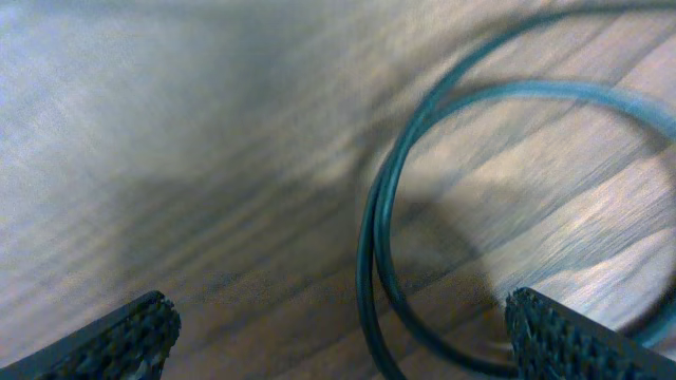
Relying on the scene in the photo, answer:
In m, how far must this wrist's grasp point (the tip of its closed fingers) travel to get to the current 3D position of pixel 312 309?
0.02

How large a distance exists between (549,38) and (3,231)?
0.687 ft

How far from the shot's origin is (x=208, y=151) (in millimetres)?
123

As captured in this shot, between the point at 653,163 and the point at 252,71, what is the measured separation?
142 mm

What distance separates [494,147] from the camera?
11.7 cm

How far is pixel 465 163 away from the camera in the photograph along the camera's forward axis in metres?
0.12

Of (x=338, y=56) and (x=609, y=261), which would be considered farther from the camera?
(x=338, y=56)

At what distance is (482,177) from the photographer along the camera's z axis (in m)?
0.12

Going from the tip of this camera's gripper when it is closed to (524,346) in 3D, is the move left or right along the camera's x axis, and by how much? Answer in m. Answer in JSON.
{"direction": "right", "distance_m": 0.047}

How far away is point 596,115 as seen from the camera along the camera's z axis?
4.60 inches

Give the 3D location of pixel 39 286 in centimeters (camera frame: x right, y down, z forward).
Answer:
(-10.3, 3.3, 11.6)

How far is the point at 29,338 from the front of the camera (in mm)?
113

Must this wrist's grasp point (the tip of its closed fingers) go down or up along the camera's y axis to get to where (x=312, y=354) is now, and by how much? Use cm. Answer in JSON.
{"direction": "down", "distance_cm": 1.7}

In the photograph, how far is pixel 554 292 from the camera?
0.346 ft

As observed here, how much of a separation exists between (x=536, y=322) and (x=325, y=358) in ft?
0.20

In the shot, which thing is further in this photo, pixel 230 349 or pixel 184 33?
pixel 184 33

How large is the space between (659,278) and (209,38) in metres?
0.17

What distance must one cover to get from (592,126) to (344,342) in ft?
0.36

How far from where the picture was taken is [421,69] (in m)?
0.12

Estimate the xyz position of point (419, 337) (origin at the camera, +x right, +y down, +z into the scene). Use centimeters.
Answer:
(2.4, 4.5, 10.5)

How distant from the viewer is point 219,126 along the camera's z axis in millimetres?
125

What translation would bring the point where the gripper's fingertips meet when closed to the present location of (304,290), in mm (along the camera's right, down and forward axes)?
(-11, -1, 15)

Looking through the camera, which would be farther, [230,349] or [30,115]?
[30,115]

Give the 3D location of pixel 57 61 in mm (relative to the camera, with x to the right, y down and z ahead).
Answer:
(-114, -51, 136)

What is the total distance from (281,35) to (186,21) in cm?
4.0
